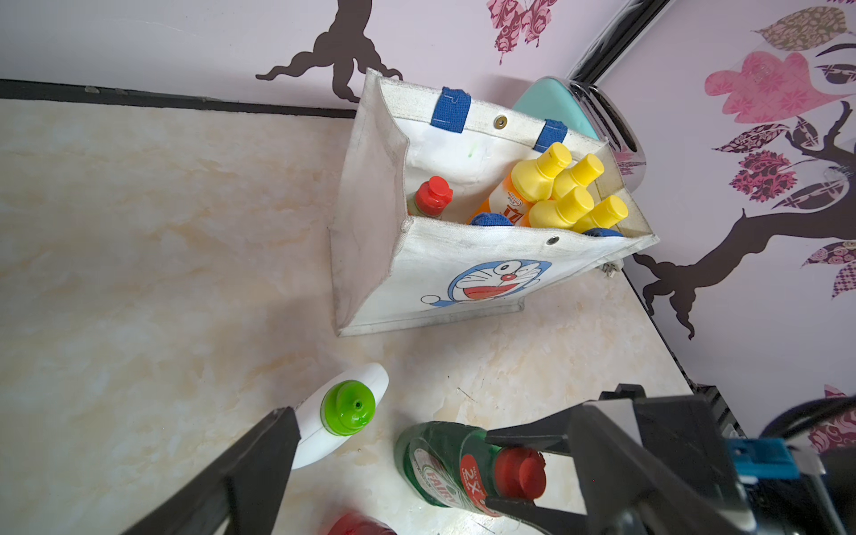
To put the yellow-green bottle at (578, 175) at the image centre by turning the camera, should the camera turn right or left?
right
Swinging the camera to the right, is the yellow-green bottle at (578, 175) lost from view later or earlier than the middle of the current shot?
later
